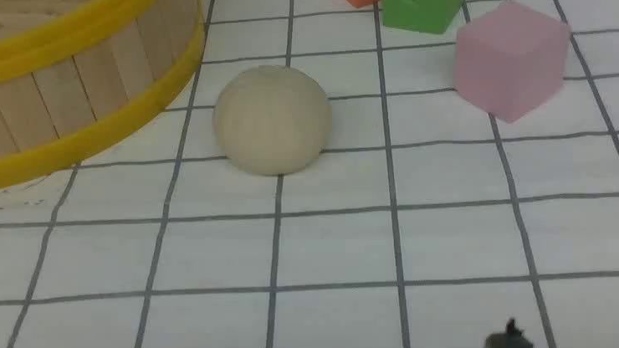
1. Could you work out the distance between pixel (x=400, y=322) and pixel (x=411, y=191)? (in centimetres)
6.7
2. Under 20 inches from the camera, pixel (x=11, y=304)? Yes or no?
yes
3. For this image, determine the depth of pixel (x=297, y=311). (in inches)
10.8
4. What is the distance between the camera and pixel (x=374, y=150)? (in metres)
0.335
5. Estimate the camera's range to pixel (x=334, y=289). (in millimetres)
279
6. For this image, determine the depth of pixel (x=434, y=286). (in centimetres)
27.5
